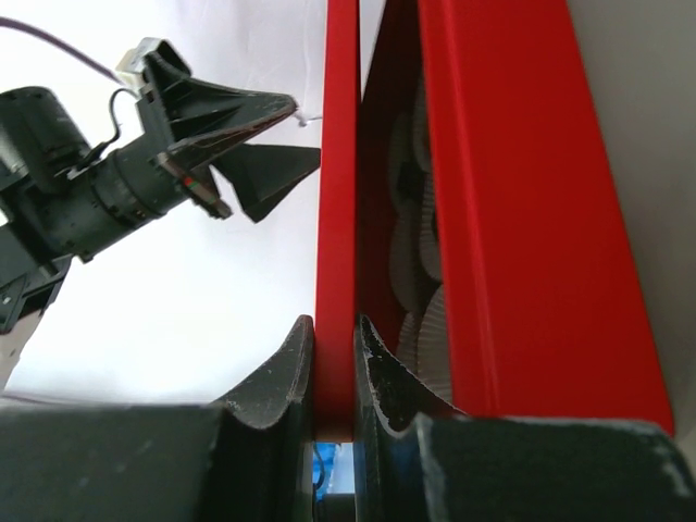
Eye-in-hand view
distance camera to point [635, 327] (m) = 0.128
point [426, 368] vs point [185, 52] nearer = point [426, 368]
point [294, 498] camera range (m) = 0.065
point [127, 233] depth (m) = 0.328
point [578, 387] observed depth (m) = 0.120
depth to point [15, 335] (m) = 0.332
point [127, 233] distance from point [635, 327] (m) = 0.329
